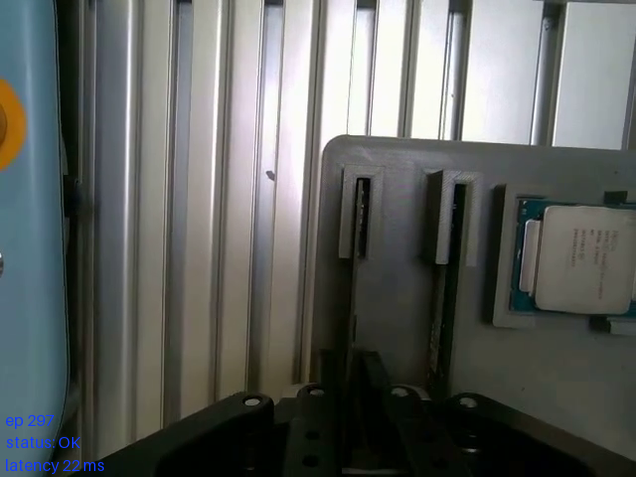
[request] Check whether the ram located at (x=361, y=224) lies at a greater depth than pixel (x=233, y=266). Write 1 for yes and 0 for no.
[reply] 0
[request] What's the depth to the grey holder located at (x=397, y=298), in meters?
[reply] In this image, the depth of the grey holder located at (x=397, y=298) is roughly 0.169 m.
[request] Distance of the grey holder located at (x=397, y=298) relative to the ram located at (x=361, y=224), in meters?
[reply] Straight-line distance, the ram located at (x=361, y=224) to the grey holder located at (x=397, y=298): 0.042 m.
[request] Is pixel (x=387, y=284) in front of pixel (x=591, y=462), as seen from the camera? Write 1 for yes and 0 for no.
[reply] 0
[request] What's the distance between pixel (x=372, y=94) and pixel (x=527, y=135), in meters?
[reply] The vector from pixel (x=372, y=94) to pixel (x=527, y=135) has a length of 0.070 m.
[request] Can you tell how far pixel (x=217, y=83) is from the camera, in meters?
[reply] The scene depth at pixel (x=217, y=83) is 0.173 m.
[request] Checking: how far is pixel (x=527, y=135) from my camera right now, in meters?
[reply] Seen from the camera, pixel (x=527, y=135) lies at a depth of 0.169 m.
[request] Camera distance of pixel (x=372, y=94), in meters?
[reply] The estimated depth of pixel (x=372, y=94) from the camera is 0.171 m.
